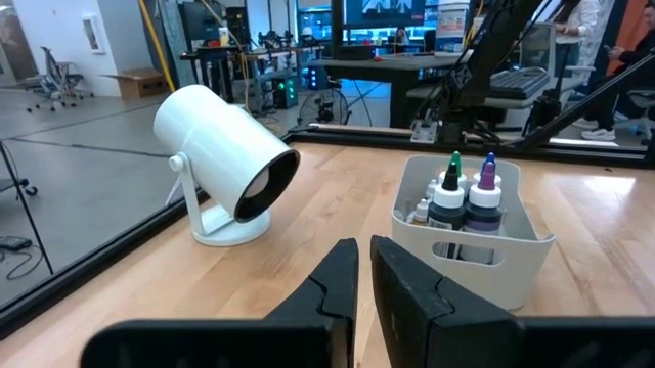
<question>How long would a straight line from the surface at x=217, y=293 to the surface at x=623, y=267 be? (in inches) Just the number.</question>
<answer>17.4</answer>
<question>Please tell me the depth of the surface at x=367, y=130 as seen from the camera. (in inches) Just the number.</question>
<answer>32.7</answer>
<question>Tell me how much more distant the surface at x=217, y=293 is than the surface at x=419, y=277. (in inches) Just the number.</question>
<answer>10.5</answer>
